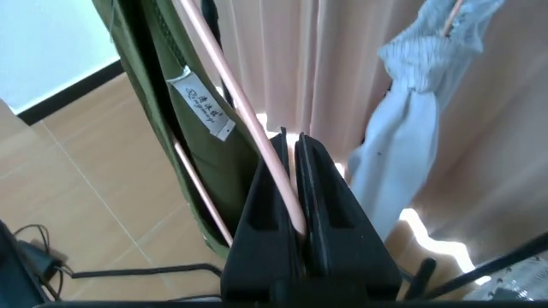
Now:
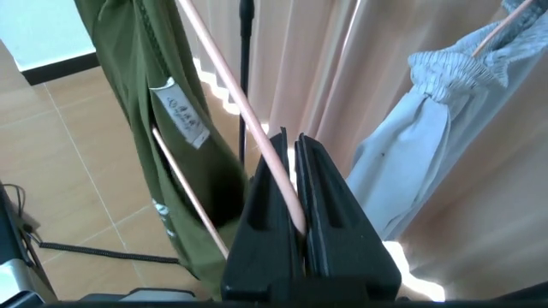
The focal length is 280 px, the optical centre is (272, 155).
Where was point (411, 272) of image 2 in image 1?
[429, 235]
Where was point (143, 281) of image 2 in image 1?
[174, 292]
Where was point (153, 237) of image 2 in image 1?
[175, 247]
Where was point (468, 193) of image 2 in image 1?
[472, 149]
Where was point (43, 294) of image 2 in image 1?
out of view
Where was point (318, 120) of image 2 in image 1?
[310, 104]
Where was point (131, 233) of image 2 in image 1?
[153, 248]
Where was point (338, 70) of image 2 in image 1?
[318, 51]
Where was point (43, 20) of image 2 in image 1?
[25, 60]
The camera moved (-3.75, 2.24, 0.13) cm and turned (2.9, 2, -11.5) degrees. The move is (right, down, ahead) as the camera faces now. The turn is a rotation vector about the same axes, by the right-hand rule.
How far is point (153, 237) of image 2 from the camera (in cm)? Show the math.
Match in image 1: (175, 247)
Lens distortion: small
With the camera's turn undone = (175, 247) rotated by (-2.9, -2, 11.5) degrees = (144, 241)
Parallax in x = 144 - 153 = -9 px, too small to triangulate
Depth by eye ≈ 109.9 cm
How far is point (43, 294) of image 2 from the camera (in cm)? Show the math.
Match in image 1: out of view, so can't triangulate
Depth by eye ≈ 35.0 cm
